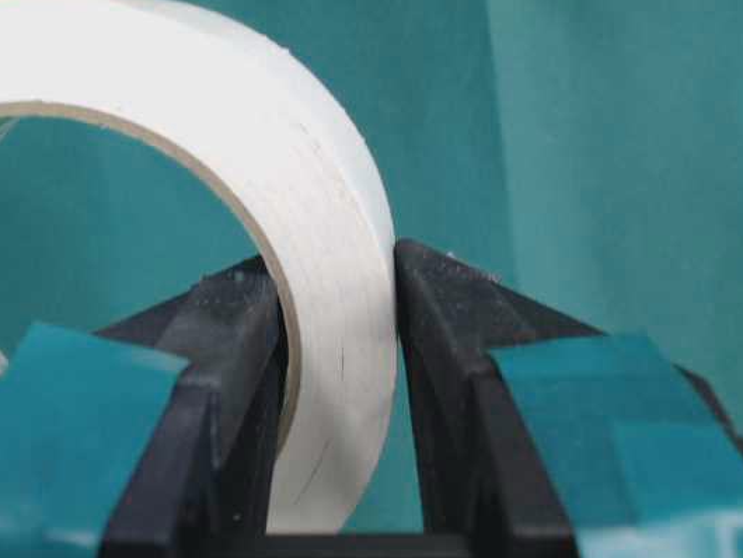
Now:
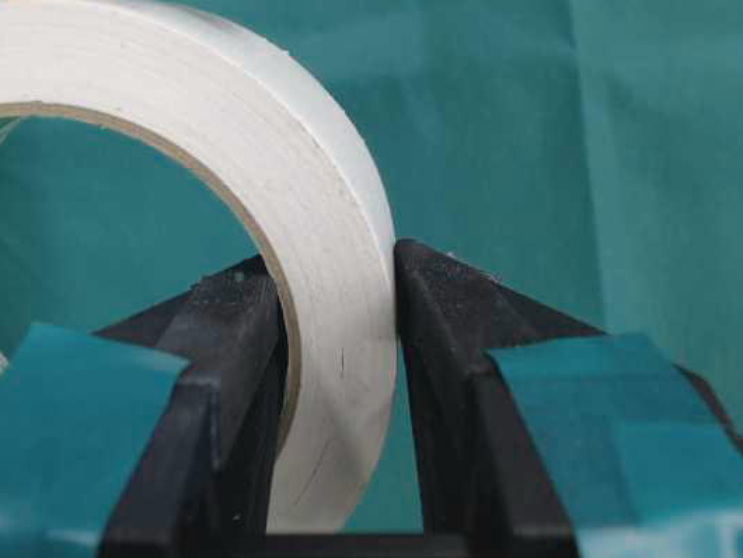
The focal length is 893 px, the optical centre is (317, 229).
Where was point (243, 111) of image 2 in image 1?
moved
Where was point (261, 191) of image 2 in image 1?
moved
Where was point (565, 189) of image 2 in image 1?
[461, 31]
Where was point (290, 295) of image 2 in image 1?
moved
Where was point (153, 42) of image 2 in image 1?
moved
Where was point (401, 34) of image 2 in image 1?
out of view
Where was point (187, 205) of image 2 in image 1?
hidden
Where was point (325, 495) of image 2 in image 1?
moved
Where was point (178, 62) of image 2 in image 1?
moved
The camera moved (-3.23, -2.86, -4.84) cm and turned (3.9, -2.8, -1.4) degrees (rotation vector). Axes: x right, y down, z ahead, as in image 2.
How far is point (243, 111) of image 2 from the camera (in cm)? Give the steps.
Same point in image 1: it moved, so can't triangulate
Depth ≈ 12.0 cm
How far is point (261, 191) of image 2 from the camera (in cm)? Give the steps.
Same point in image 1: it moved, so can't triangulate
Depth ≈ 12.3 cm
